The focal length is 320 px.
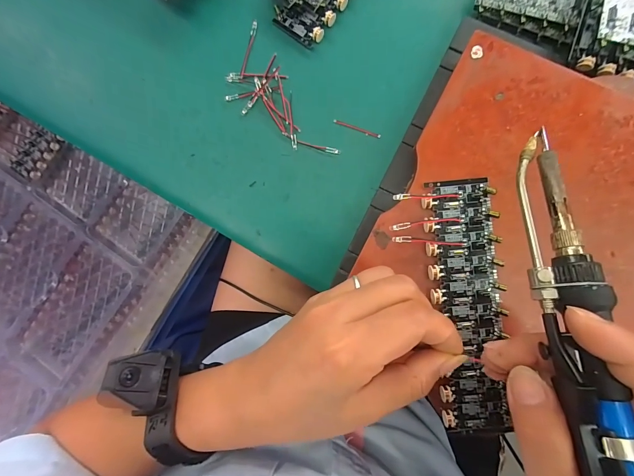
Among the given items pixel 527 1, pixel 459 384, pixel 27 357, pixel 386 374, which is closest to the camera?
pixel 386 374

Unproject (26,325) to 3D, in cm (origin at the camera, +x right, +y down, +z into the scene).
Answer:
(-39.0, 11.7, 42.6)

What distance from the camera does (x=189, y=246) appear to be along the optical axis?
42.7 centimetres

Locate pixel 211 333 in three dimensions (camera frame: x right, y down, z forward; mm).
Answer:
(-151, 138, 456)

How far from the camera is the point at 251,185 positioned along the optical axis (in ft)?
0.872

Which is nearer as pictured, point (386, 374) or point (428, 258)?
point (386, 374)

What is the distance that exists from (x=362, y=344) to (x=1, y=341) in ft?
1.661

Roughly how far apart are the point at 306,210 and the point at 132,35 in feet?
0.736

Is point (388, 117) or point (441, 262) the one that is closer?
point (441, 262)

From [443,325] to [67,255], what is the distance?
0.481m

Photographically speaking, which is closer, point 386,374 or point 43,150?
point 386,374

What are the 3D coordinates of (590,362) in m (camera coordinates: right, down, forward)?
(0.114, 0.052, 0.133)

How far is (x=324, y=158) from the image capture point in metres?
0.259

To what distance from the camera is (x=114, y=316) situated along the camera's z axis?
1.422 feet

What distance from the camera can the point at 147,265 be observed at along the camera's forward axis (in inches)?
16.30

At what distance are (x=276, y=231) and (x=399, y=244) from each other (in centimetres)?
10.1

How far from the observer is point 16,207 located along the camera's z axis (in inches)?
17.12

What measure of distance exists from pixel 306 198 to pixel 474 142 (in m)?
0.128

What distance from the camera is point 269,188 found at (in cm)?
26.4

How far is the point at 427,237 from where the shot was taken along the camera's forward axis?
0.704 feet

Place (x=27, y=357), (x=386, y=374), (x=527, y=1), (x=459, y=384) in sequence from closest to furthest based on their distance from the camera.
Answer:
(x=386, y=374) < (x=459, y=384) < (x=527, y=1) < (x=27, y=357)

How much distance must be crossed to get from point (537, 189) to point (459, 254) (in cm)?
7.1

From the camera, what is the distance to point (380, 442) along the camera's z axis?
0.294 m
